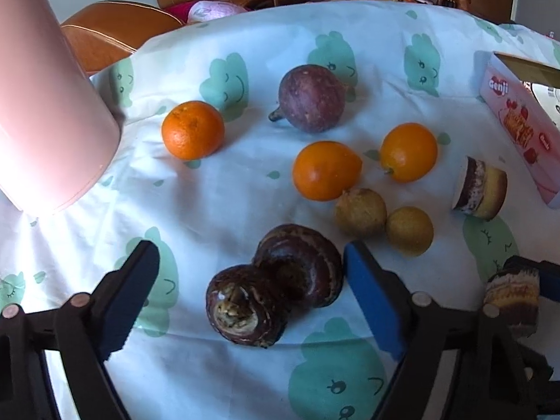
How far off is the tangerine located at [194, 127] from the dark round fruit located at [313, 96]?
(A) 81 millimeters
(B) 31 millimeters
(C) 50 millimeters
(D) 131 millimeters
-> (A)
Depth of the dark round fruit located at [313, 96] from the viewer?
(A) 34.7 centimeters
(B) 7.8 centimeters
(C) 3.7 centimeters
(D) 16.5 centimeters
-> (D)
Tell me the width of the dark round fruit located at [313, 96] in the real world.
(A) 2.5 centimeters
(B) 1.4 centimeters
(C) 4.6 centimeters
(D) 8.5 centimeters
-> (C)
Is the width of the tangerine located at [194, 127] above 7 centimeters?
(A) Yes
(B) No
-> (B)
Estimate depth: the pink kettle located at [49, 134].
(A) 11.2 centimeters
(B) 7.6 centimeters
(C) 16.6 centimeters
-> (C)
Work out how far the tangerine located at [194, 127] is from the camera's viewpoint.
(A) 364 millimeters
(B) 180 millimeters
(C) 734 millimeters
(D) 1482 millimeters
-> (B)
